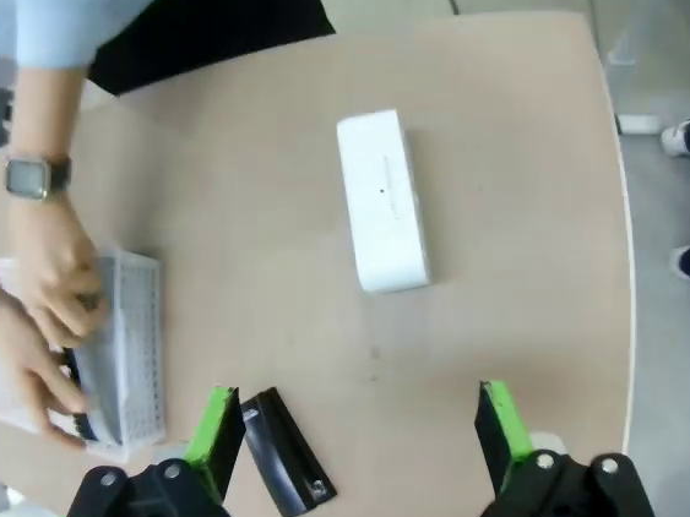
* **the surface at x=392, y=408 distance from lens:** 36 cm
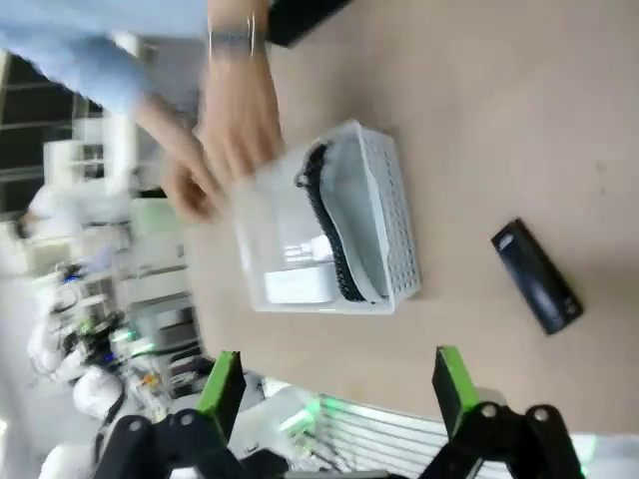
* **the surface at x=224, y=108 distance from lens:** 33 cm
